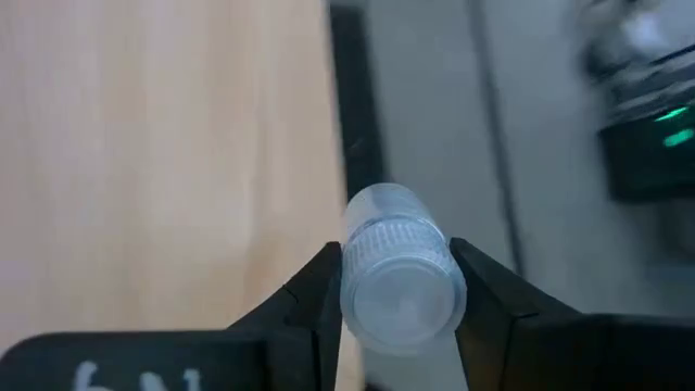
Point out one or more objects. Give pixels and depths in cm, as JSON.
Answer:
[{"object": "translucent bottle", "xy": [399, 267], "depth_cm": 8.2}]

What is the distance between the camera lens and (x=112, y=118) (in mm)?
181

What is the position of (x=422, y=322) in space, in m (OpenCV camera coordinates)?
(0.017, 0.030, 0.085)

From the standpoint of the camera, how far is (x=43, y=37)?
173 millimetres

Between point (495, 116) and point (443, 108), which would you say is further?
point (495, 116)

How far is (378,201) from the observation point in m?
0.115

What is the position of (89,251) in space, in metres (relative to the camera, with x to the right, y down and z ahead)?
(-0.125, 0.026, 0.167)

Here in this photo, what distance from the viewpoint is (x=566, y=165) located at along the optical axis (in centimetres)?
127.4

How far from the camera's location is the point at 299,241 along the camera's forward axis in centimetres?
21.8

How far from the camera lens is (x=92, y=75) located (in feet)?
0.592

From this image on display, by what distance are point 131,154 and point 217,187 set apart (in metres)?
0.046

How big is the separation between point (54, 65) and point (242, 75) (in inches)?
3.63

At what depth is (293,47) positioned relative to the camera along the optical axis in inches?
9.36

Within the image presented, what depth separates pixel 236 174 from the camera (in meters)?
0.206

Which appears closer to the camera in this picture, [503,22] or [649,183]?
[649,183]

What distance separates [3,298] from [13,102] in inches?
3.50

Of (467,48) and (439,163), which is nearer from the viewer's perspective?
(439,163)

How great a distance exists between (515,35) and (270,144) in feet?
4.600
